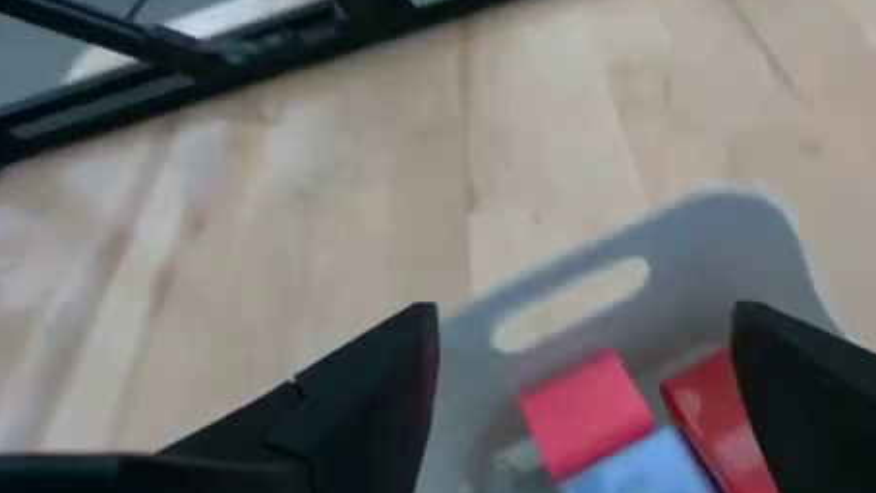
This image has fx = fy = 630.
### Would you mind estimating how wide the red block at (586, 410) is?
Options: 38 millimetres | 20 millimetres
38 millimetres

### At what distance from the camera does the red block at (586, 410) appear?
Options: 209 millimetres | 105 millimetres | 53 millimetres
209 millimetres

